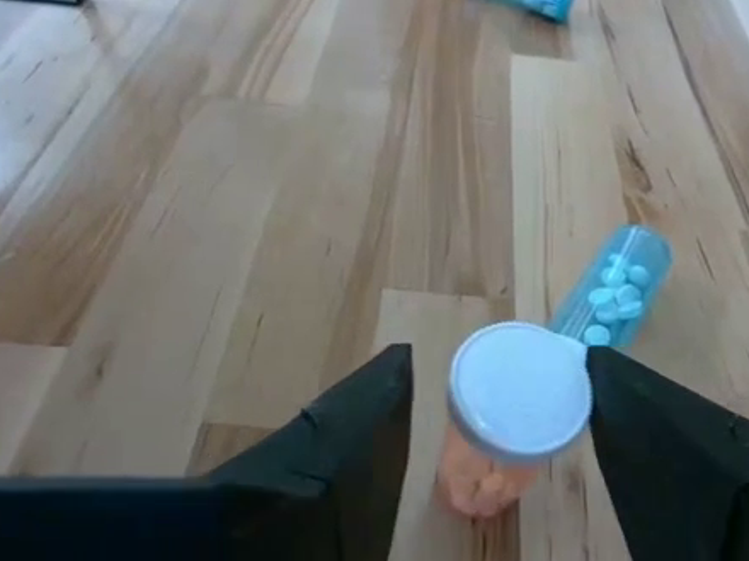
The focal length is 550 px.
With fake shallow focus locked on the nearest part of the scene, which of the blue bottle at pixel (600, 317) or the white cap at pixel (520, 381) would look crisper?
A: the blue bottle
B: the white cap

B: the white cap

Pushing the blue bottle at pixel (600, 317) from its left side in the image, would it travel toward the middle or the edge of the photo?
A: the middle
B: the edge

B: the edge

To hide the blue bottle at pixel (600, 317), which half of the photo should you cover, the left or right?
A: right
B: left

A: right

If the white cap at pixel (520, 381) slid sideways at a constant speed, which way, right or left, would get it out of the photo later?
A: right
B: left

B: left

